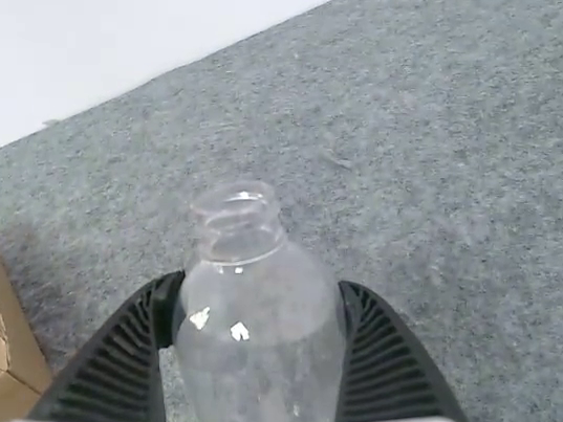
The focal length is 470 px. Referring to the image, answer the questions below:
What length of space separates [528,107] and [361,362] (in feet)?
0.961

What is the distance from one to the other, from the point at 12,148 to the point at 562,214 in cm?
44.6

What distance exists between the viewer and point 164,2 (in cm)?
42.3

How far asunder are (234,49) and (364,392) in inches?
16.74

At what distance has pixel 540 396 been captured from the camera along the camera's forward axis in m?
0.213

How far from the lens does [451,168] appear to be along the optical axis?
0.307 m

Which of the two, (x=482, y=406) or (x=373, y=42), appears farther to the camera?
(x=373, y=42)

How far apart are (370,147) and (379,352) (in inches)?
9.90

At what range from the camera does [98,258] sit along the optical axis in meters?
0.325

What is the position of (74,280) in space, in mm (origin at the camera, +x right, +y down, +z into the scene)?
(-138, 46, 317)

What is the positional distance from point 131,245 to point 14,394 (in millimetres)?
115

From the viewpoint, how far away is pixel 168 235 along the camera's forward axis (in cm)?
32.4

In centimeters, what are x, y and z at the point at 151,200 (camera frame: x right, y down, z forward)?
(-9.6, -0.8, 34.9)

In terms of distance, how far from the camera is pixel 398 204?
297mm

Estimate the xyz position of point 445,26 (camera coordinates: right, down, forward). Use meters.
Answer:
(0.141, -0.159, 0.408)

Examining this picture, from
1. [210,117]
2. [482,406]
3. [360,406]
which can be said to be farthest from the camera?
[210,117]

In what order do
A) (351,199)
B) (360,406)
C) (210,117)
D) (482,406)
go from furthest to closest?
(210,117) → (351,199) → (482,406) → (360,406)

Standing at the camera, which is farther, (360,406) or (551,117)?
(551,117)

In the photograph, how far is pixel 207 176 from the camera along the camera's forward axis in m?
0.353

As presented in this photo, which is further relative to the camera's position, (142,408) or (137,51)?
(137,51)

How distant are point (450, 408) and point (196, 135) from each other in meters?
0.334

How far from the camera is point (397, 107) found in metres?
0.356

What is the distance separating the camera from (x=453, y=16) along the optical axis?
416 millimetres
